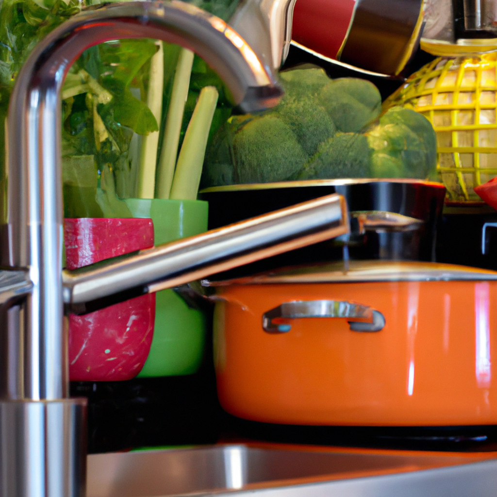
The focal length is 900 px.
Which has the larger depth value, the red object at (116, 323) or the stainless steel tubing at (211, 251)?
the red object
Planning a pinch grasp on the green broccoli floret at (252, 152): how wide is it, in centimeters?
8.1 centimeters
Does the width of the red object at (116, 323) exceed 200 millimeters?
no
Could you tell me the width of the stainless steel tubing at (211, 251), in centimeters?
2.7 centimeters
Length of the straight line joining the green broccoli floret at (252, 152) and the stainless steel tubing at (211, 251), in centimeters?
19.6 centimeters
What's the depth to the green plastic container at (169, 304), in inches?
30.4 inches
